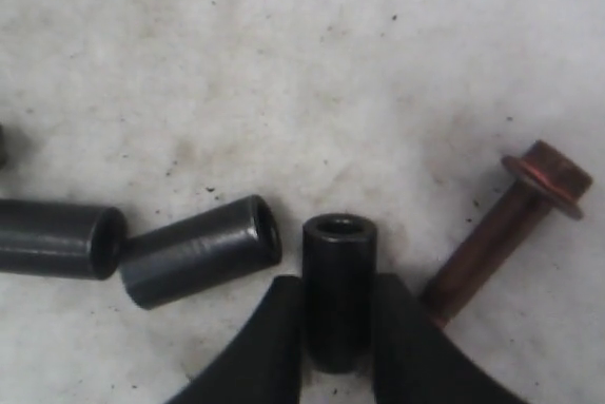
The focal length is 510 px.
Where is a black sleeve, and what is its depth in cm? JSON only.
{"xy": [337, 250], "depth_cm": 11.3}
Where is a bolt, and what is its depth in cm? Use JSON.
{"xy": [506, 226], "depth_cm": 11.8}
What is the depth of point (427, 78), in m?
0.122
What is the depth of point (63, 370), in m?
0.141
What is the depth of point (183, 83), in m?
0.125
